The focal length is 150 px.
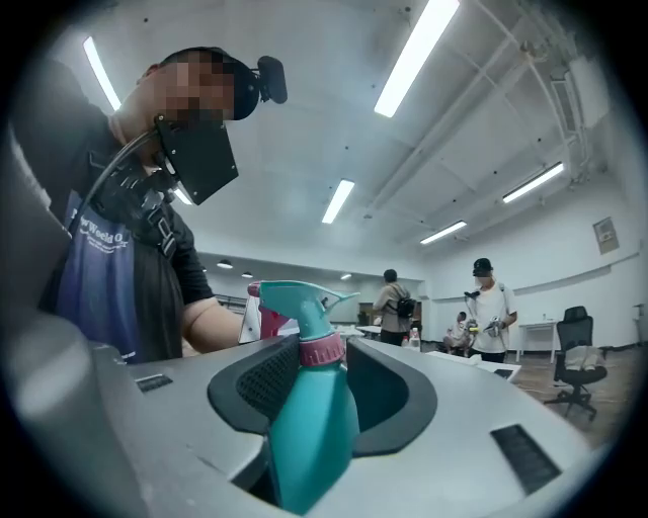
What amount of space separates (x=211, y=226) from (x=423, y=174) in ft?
18.045

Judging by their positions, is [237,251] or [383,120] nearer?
[383,120]

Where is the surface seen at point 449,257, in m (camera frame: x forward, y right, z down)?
(4.268, 4.228, -0.029)

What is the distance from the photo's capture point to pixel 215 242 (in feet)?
12.603

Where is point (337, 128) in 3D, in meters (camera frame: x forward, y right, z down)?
(2.086, 0.250, -2.149)

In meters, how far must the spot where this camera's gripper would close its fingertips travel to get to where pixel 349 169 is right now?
3.398

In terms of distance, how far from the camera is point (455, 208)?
3.001m

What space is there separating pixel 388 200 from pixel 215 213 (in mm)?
4772

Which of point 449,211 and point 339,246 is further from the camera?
point 339,246

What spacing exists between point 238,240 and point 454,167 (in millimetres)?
5367

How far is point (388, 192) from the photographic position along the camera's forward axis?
3.061m

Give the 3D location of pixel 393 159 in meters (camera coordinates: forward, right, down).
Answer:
(2.419, 1.322, -1.854)

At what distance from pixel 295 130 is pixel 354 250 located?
11.765 ft

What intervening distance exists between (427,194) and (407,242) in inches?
92.49

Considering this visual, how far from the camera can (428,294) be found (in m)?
4.899

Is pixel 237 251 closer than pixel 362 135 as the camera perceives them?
No

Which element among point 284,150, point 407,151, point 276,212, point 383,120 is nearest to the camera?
point 383,120

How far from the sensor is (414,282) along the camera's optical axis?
559.0cm

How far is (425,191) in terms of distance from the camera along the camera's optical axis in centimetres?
286.2

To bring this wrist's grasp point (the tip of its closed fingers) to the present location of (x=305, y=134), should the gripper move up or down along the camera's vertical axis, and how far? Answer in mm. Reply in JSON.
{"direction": "up", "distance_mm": 2256}

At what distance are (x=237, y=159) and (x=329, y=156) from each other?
2.086 m

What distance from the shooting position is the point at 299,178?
3319 mm

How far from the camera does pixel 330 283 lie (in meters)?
6.770

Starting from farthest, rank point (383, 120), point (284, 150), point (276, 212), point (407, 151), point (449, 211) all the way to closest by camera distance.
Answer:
point (276, 212) > point (449, 211) > point (284, 150) > point (407, 151) > point (383, 120)

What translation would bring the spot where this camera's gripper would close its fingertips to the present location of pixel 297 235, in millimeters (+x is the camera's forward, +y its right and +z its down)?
(4350, -746, -738)

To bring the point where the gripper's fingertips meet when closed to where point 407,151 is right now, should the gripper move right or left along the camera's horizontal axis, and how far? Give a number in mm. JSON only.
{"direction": "right", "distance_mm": 1510}

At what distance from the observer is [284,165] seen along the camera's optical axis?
9.851 feet
